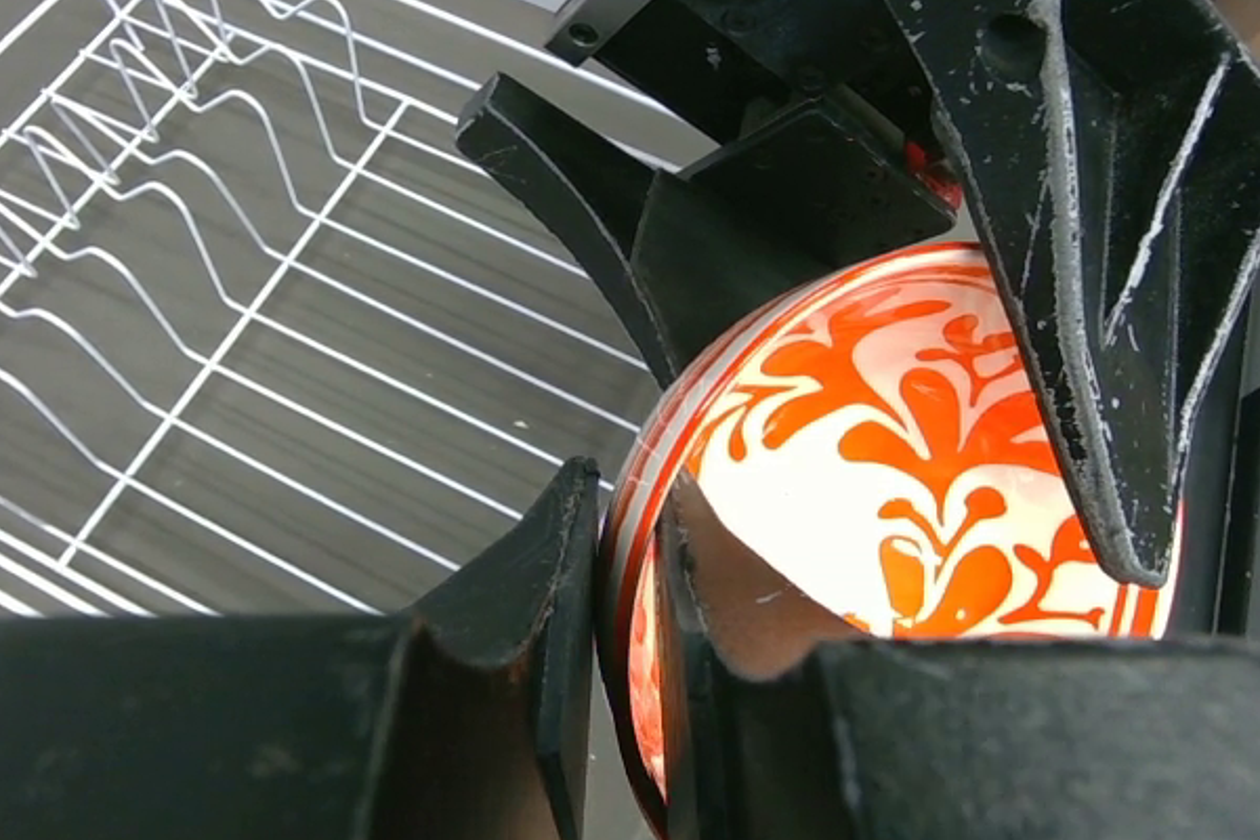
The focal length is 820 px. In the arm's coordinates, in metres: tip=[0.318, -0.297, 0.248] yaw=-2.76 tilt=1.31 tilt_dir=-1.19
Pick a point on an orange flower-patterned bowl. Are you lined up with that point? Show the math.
Orange flower-patterned bowl: at (857, 433)
Where the gripper would land if lowered vertically: (620, 641)
Gap right in the image ≈ 0.047 m
Gap up in the image ≈ 0.012 m
Image right, in the arm's axes = (cos(yaw), sin(yaw)) = (cos(-2.76), sin(-2.76)) = (-0.928, -0.372)
Image up, in the arm's axes = (-sin(yaw), cos(yaw)) = (0.372, -0.928)
Move = gap right × image right + gap up × image up = 0.047 × (-0.928, -0.372) + 0.012 × (0.372, -0.928) = (-0.039, -0.029) m
Goal = tip + move = (0.318, -0.297) + (-0.039, -0.029) = (0.279, -0.326) m
Distance to move = √((-0.039)² + (-0.029)²) = 0.049 m
Lined up (within 0.02 m)? 0.049 ≥ 0.02, so no
